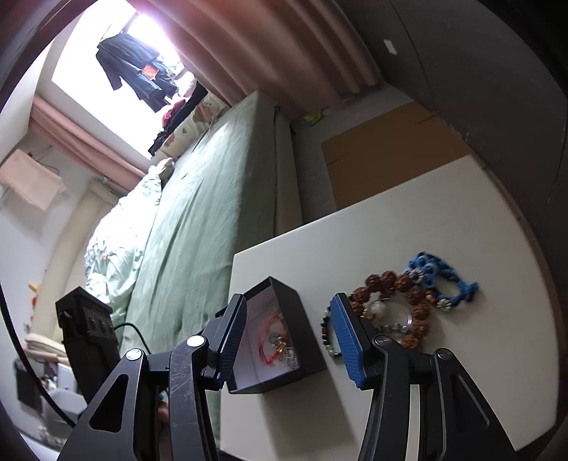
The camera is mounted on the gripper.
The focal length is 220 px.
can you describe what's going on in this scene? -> a gripper is held over a white table with an open black box and some beaded jewelry on it. behind the table there's a bed with a green cover, curtains, and clothes hanging by a bright window. a flat piece of brown cardboard lies on the floor.
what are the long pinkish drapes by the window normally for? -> they're curtains, used to block light and give some privacy.
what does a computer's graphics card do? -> it handles the calculations needed to draw images and video on the screen.
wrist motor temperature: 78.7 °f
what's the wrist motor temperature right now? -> it's reading 78.7 °f.
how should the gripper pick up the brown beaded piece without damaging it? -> pinch it gently and lift slowly so the string doesn't snag or snap.
what depth is the white tabletop at column 408, row 220 at
Report lengths in cm. -> 23.6 cm
